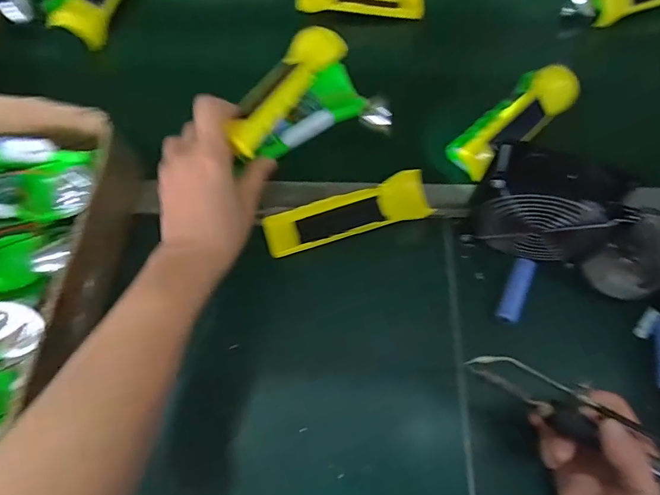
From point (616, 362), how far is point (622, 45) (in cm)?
50.7

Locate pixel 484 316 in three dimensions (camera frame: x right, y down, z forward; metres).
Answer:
(0.157, 0.070, 0.410)

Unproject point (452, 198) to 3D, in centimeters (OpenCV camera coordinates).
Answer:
(13.1, -5.2, 43.0)

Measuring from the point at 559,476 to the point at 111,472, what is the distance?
0.32m

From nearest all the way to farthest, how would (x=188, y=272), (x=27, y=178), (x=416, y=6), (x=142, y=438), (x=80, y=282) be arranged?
1. (x=142, y=438)
2. (x=188, y=272)
3. (x=80, y=282)
4. (x=27, y=178)
5. (x=416, y=6)

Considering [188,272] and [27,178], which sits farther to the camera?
[27,178]

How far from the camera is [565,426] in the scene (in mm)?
276

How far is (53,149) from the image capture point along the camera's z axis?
0.40 metres

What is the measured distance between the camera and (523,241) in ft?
1.25

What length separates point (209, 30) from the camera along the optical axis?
2.031ft

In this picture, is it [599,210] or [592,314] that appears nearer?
[599,210]

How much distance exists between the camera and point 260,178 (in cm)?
37.3

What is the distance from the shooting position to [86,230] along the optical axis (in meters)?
0.36

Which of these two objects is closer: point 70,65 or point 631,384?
point 631,384

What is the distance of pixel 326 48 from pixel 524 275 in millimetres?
292

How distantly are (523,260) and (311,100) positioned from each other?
0.25 meters

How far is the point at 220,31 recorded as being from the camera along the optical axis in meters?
0.62

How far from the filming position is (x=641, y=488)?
0.25 meters

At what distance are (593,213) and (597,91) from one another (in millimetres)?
495

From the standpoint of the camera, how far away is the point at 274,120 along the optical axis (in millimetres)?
369

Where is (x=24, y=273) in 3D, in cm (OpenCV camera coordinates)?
(-24.5, 2.1, 36.8)

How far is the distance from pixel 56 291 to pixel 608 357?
0.49m

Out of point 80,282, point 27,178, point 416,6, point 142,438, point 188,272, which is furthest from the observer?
point 416,6
